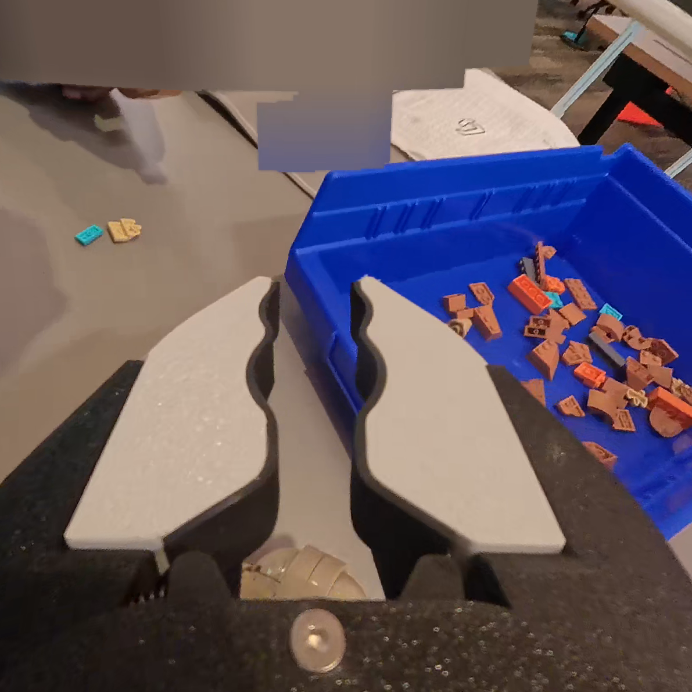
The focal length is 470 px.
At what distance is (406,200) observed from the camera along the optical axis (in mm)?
292

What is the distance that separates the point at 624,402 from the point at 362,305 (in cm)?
30.6

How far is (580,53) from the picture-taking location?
11.543 ft

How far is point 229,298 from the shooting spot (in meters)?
0.112

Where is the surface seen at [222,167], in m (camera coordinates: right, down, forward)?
(-0.105, -0.152, 0.376)

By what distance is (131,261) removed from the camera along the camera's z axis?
29.9 centimetres

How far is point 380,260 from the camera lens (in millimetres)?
327

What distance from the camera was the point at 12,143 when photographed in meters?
0.322

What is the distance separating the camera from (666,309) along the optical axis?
1.262 ft

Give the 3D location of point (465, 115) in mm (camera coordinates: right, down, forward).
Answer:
(125, -251, 497)

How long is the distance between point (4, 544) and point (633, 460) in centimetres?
36.1

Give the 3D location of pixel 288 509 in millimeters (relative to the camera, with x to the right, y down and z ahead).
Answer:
(-31, 83, 246)

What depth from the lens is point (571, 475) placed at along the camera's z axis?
0.251ft

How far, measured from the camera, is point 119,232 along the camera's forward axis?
0.993 ft

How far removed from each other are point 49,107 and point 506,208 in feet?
1.229

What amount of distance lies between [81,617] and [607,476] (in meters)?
0.075

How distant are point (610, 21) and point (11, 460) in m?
1.974

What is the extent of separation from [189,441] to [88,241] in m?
0.272
